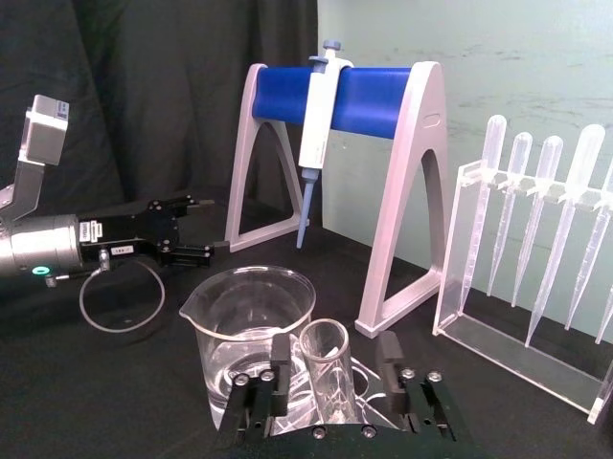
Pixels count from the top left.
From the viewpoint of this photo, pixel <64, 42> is 64cm away.
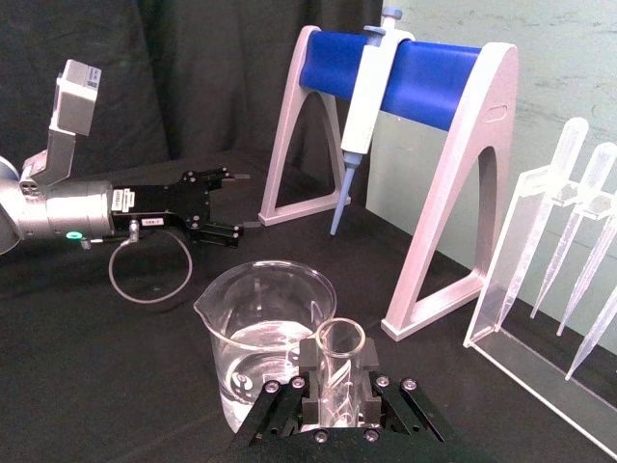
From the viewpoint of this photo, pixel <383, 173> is 99cm away.
